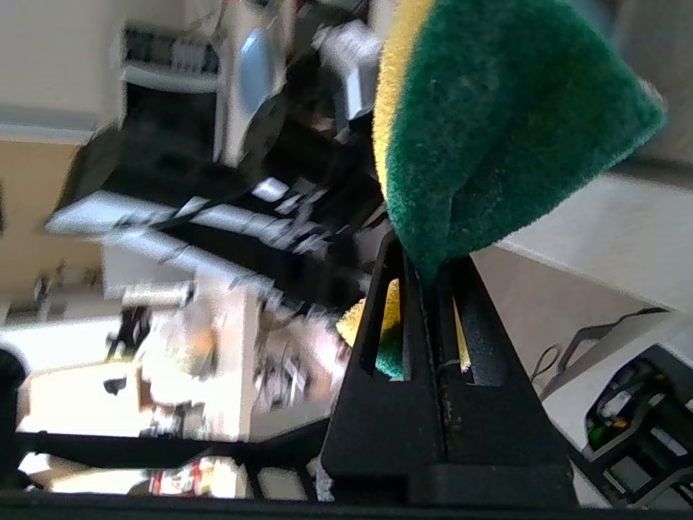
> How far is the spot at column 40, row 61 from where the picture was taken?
~1.41 meters.
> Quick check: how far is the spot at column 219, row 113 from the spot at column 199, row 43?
~0.19 meters.
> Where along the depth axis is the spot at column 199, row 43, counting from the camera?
~1.26 meters.
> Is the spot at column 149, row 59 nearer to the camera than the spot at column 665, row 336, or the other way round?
The spot at column 665, row 336.
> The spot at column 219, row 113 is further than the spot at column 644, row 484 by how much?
~0.50 meters.
